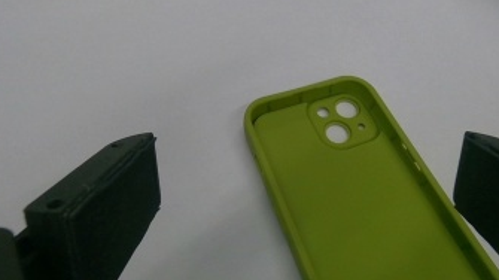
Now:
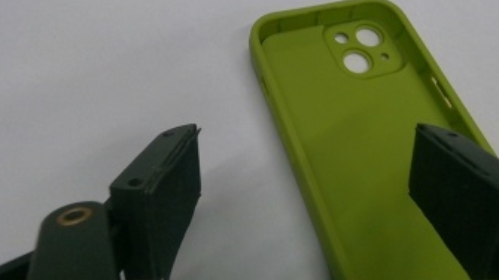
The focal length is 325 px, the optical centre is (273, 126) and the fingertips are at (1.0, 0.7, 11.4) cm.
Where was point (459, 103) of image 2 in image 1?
[425, 168]
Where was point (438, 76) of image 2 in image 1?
[406, 143]
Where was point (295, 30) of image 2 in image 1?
[283, 108]
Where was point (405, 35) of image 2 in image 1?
[377, 106]
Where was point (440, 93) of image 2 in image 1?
[409, 158]
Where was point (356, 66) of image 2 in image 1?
[337, 137]
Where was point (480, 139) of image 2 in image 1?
[445, 201]
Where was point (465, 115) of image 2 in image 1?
[431, 179]
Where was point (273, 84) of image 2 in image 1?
[262, 156]
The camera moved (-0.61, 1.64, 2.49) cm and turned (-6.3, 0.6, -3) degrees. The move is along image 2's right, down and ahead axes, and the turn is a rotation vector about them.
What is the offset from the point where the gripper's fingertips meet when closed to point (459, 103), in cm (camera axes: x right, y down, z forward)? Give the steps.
Same point in image 1: (425, 168)
Lens distortion: small
With the camera's turn undone = (425, 168) rotated by (6.3, -0.6, 3) degrees = (418, 140)
Disparity in x = 418 - 459 = -41 px
Pixels from centre = 418 - 273 = 145 px
Depth = (focal length * move right - pixels from centre * move ahead) / disparity = (325 * (-0.61) - 145 * 2.49) / (-41) = (-198.25 - 361.05) / (-41) = -559.3 / (-41) = 13.6 cm
Right of the camera = (x - centre x) * depth / focal length = (459 - 273) * 13.6 / 325 = 7.8 cm
Down from the camera = (y - centre y) * depth / focal length = (103 - 126) * 13.6 / 325 = -1.0 cm
From the fingertips = (right, down, depth) - fingertips = (7.8, -1.0, 13.6) - (1.0, 0.7, 11.4) = (6.8, -1.7, 2.2) cm
Would closing now pinch that exact spot? no
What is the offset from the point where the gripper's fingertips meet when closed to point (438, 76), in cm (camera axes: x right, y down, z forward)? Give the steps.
Same point in image 1: (406, 143)
Lens distortion: small
With the camera's turn undone = (406, 143) rotated by (6.3, -0.6, 3) degrees = (402, 114)
Disparity in y = 114 - 76 = 38 px
Pixels from centre = 114 - 126 = -12 px
Depth = (focal length * move down - pixels from centre * move ahead) / disparity = (325 * 1.64 - (-12) * 2.49) / 38 = (533 - (-29.88)) / 38 = 562.88 / 38 = 14.8 cm
Right of the camera = (x - centre x) * depth / focal length = (438 - 273) * 14.8 / 325 = 7.5 cm
Down from the camera = (y - centre y) * depth / focal length = (76 - 126) * 14.8 / 325 = -2.3 cm
From the fingertips = (right, down, depth) - fingertips = (7.5, -2.3, 14.8) - (1.0, 0.7, 11.4) = (6.5, -3.0, 3.4) cm
Would closing now pinch that exact spot? no
